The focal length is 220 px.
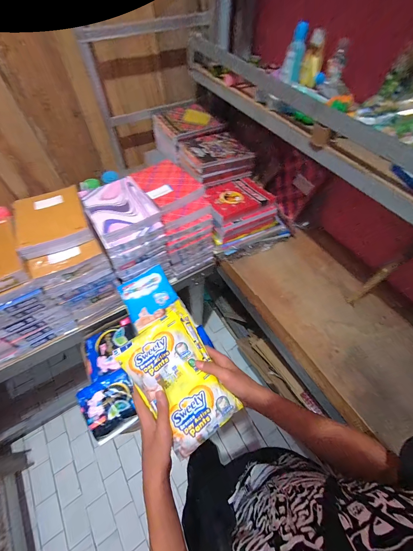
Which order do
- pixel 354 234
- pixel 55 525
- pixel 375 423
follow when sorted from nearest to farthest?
pixel 375 423
pixel 354 234
pixel 55 525

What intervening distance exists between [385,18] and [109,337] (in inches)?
47.66

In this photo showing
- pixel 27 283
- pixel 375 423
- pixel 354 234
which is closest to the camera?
pixel 27 283

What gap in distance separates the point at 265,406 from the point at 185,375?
6.02 inches

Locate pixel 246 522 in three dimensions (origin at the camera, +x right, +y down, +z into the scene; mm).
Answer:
(55, 341, 307)

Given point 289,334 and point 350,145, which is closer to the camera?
point 350,145

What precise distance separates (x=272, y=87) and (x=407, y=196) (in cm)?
43.9

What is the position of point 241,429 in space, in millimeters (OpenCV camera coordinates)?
(191, 844, 1223)

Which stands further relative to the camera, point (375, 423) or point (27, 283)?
point (375, 423)

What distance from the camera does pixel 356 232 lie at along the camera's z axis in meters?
0.795

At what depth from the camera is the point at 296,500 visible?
0.283m

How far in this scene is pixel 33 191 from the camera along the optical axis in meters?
0.952

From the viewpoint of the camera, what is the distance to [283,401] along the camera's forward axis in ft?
1.307

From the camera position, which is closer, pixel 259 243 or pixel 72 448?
pixel 259 243

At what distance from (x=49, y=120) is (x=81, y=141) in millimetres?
116

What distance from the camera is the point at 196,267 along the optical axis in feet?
2.721

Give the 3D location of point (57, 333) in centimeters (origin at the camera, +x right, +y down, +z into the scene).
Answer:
(-46.1, 17.9, 69.1)

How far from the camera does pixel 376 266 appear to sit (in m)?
0.823

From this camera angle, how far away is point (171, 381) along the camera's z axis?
15.65 inches

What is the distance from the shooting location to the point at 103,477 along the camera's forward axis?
43.24 inches

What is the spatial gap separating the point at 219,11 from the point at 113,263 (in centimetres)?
97.5

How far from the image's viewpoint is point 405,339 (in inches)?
28.58

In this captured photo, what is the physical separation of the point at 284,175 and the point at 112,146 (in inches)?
28.76
